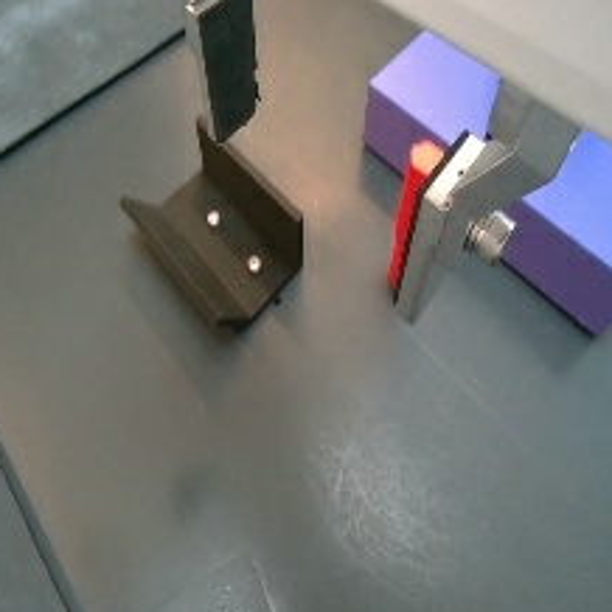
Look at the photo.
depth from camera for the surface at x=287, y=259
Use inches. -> 13.9 in
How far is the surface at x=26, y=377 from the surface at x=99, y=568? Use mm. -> 122 mm
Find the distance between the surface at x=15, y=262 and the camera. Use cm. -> 35.1 cm
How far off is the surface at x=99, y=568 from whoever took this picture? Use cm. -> 26.3 cm
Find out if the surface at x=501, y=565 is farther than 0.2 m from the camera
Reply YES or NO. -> YES
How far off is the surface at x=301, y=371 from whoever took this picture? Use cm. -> 31.9 cm
